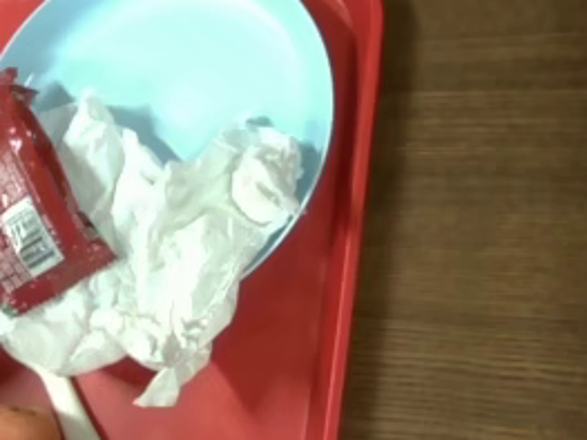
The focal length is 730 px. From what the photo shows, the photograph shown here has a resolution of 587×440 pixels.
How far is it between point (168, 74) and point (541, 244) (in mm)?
186

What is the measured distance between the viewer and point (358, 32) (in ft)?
1.082

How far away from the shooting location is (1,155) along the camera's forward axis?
0.313 m

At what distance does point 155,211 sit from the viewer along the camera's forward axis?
11.65 inches

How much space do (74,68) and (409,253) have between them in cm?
19.6

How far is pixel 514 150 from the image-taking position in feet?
1.014

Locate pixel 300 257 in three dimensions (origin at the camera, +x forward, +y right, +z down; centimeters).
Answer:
(31.6, 0.2, 1.6)

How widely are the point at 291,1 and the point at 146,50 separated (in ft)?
0.266

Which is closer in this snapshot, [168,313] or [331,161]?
[168,313]

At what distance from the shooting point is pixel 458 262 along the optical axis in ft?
0.993

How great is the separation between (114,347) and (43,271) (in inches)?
1.85

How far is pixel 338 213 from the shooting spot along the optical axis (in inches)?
12.22

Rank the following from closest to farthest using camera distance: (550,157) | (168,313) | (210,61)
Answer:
(168,313), (550,157), (210,61)

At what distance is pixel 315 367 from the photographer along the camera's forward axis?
30.3 cm

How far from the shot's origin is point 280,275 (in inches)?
12.45

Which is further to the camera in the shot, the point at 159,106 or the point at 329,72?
the point at 159,106

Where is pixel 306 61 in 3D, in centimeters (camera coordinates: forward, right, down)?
(32.4, 0.5, -7.0)

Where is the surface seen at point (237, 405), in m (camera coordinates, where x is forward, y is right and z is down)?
(0.307, -0.024, 0.079)

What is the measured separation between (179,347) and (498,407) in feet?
0.404

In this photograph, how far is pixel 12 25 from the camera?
390mm

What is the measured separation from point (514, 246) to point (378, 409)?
8.4cm

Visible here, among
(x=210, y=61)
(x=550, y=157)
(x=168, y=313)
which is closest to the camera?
(x=168, y=313)

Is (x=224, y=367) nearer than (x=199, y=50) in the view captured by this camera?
Yes
